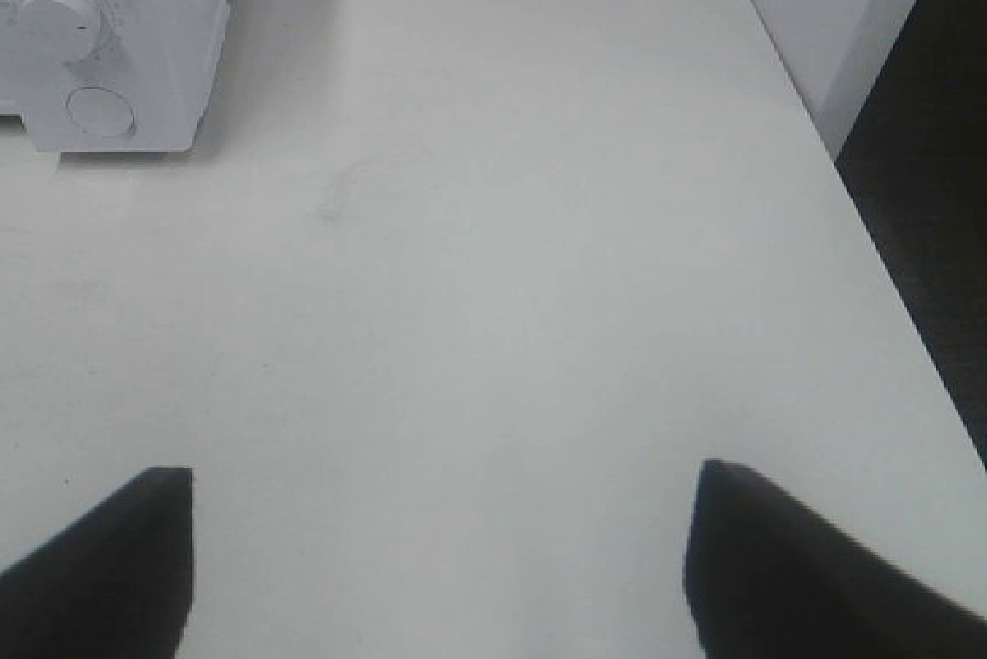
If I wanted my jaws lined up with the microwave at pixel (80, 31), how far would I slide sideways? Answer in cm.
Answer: 17.4 cm left
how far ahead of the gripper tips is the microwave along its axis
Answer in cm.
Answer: 35.2 cm
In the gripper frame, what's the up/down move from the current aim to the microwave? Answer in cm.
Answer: 4.7 cm up
